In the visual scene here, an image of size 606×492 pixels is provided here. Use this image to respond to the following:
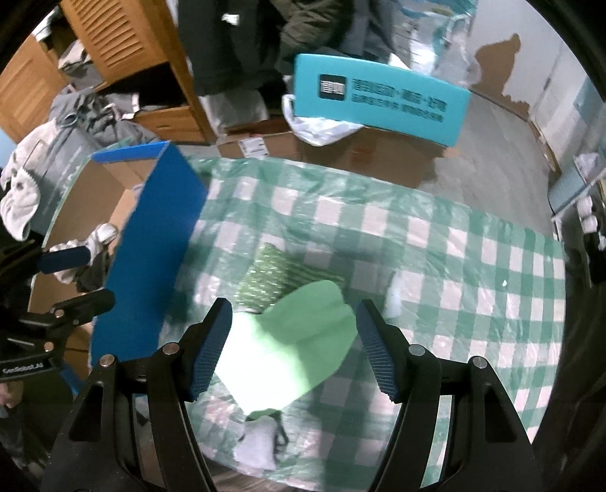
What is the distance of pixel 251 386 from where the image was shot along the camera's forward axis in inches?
8.86

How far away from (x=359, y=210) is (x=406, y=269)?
0.309 ft

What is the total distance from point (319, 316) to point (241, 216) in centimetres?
15.4

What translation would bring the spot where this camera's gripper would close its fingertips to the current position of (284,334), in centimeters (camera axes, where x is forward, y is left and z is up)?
(11.1, 1.1, -6.1)

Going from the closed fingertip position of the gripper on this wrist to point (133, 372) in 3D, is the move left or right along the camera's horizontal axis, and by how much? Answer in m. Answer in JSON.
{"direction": "left", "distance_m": 0.060}

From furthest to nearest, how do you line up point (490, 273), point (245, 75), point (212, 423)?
1. point (245, 75)
2. point (490, 273)
3. point (212, 423)

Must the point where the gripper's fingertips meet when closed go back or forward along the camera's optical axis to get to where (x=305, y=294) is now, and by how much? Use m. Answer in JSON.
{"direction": "forward", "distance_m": 0.118}

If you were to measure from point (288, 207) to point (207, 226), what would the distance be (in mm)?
110

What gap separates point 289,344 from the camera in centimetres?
24.2

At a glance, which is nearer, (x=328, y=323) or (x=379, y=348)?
(x=379, y=348)

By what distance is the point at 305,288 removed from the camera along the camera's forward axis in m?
0.249

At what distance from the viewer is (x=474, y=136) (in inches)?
30.72

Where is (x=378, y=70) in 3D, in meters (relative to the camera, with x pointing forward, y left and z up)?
(0.310, -0.152, 0.311)

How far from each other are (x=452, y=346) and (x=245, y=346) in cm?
25.1

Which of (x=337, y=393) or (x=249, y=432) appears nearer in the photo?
(x=249, y=432)

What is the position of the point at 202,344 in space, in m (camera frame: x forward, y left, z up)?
(0.078, 0.035, -0.038)

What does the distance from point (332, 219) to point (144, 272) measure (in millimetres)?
229

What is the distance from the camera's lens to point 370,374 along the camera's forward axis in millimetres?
225

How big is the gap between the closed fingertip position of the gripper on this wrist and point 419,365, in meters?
0.078

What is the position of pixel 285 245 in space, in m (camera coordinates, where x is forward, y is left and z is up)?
(0.282, 0.010, 0.000)

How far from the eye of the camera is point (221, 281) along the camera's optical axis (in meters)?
0.263

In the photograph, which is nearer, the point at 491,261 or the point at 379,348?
the point at 379,348

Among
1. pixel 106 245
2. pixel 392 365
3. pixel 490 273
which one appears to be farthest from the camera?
pixel 106 245

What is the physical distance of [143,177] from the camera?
1.011 feet

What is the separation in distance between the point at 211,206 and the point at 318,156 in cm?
35.2

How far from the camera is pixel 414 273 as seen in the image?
25.7cm

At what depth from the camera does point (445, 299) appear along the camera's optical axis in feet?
0.791
